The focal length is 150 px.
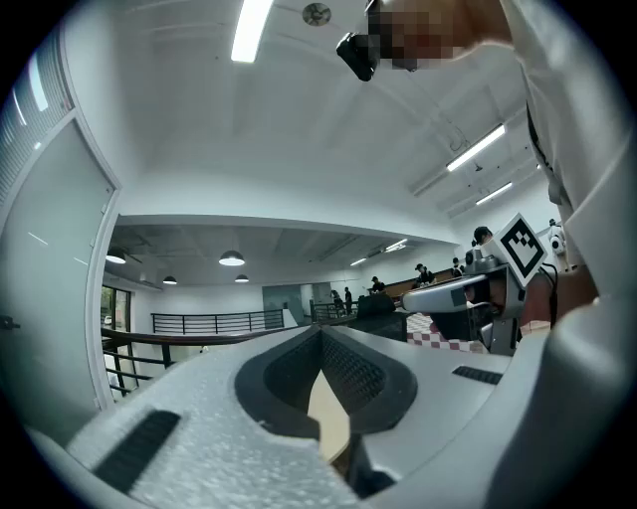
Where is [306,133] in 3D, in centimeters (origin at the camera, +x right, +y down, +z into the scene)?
(-23.2, -208.1, 218.0)

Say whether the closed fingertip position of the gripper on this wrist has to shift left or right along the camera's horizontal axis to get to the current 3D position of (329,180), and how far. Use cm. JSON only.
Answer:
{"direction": "right", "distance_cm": 16.0}

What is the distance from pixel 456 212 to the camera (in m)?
4.582

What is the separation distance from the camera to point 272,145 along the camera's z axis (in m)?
2.030

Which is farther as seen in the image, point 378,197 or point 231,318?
point 231,318

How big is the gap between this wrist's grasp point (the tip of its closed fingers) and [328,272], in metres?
7.604

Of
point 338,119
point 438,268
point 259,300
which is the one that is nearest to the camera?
point 338,119

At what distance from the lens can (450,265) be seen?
487.6cm

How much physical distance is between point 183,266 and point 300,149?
6.496 m

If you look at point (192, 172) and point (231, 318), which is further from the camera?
point (231, 318)

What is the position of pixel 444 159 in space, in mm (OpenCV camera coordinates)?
(3170, -2410, 2782)

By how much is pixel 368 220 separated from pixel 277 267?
5.423 m

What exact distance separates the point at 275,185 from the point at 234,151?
850 millimetres

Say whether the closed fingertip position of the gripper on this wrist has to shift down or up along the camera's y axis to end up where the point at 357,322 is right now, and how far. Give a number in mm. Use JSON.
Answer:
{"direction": "down", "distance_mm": 538}

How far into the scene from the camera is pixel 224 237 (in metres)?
4.463

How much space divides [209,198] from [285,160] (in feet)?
4.063

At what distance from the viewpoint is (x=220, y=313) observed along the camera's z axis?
17.893 ft

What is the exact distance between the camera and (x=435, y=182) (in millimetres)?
3232

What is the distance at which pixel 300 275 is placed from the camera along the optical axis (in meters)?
7.237

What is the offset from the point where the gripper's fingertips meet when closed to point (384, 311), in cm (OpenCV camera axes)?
(58.0, 46.8, 113.7)

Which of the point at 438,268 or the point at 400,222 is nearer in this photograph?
the point at 400,222

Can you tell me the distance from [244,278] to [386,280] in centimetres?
631.9

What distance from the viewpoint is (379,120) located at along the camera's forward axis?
2028mm

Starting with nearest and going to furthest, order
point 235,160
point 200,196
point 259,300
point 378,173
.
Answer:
point 200,196, point 235,160, point 378,173, point 259,300

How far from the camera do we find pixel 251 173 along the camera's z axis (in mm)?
1731

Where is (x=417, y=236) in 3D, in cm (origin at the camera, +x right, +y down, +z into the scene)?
(215.1, -39.6, 295.2)

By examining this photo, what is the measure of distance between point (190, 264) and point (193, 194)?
5.719 m
